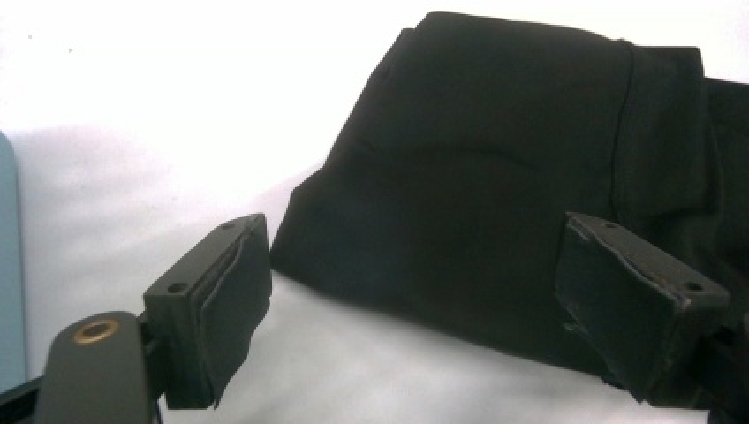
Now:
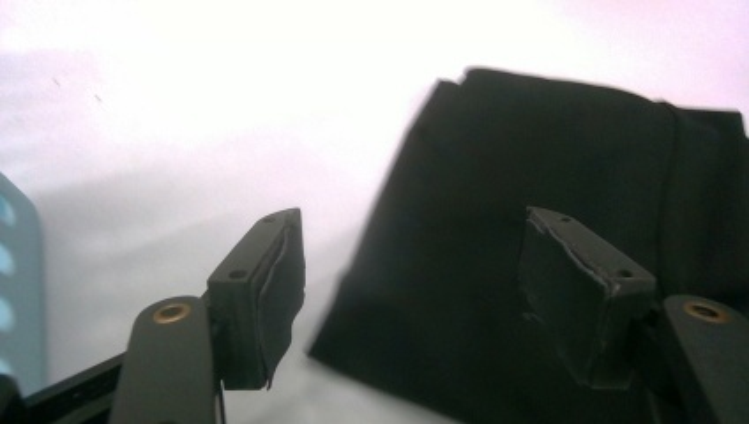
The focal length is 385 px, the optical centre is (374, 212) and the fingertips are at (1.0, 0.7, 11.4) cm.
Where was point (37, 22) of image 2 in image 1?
out of view
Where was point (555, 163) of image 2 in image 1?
[513, 97]
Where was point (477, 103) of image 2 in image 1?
[438, 43]
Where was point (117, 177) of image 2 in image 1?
[89, 121]
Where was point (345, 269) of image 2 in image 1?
[305, 187]
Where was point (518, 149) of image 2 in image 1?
[476, 85]
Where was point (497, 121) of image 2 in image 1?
[456, 60]
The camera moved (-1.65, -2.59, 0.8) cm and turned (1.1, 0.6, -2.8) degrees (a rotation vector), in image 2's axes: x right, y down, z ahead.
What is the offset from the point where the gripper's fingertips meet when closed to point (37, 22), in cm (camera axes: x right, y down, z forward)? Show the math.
Same point in image 1: out of view, so can't triangulate
Depth by eye ~ 17.0 cm
Right of the camera ~ -15.0 cm
Down from the camera ~ -8.5 cm
From the fingertips = (right, down, depth) - fingertips = (-15.0, -8.5, 17.0) - (1.0, 0.7, 11.4) = (-16.0, -9.2, 5.6) cm
Would closing now pinch that exact spot? no
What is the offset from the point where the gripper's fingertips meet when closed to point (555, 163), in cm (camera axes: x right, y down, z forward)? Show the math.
Same point in image 1: (513, 97)
Lens distortion: small
With the camera's turn undone = (513, 97) rotated by (-1.1, -0.6, 2.8) degrees = (513, 112)
Shift in y = 112 - 163 = -51 px
Pixels from centre = 112 - 212 = -100 px
Depth = (focal length * move down - pixels from centre * move ahead) / shift = (385 * (-2.59) - (-100) * 0.8) / (-51) = (-997.15 - (-80)) / (-51) = -917.15 / (-51) = 18.0 cm
Right of the camera = (x - centre x) * depth / focal length = (555 - 374) * 18.0 / 385 = 8.5 cm
Down from the camera = (y - centre y) * depth / focal length = (163 - 212) * 18.0 / 385 = -2.3 cm
From the fingertips = (right, down, depth) - fingertips = (8.5, -2.3, 18.0) - (1.0, 0.7, 11.4) = (7.5, -3.0, 6.6) cm
Would closing now pinch that exact spot? no
